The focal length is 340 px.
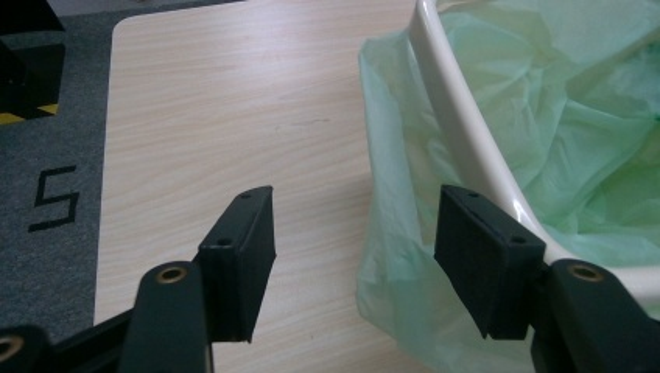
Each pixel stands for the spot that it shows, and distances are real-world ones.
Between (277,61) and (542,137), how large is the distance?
0.267m

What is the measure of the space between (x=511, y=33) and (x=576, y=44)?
36 millimetres

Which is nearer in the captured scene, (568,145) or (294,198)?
(568,145)

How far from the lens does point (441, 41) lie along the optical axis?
0.476 ft

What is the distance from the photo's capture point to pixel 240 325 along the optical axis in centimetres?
7.3

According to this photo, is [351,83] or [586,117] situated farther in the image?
[351,83]

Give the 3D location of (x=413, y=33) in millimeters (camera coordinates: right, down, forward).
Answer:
(41, -75, 162)

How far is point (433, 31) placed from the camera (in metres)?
0.148

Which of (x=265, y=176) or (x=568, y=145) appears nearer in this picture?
(x=568, y=145)

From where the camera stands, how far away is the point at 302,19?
397 mm

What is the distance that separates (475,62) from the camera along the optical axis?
178mm

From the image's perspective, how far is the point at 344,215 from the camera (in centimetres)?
27.8

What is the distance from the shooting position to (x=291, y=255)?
261mm

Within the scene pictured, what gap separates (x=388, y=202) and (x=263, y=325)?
148 millimetres

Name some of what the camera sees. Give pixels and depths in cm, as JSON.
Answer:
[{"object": "grey floor", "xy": [47, 156], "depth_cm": 103.8}, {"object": "bench", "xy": [234, 117], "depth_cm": 32.4}]

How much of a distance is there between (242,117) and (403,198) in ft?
0.745

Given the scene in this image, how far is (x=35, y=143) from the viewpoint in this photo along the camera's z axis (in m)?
1.060

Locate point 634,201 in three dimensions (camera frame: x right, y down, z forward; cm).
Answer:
(17.3, 0.8, 19.0)
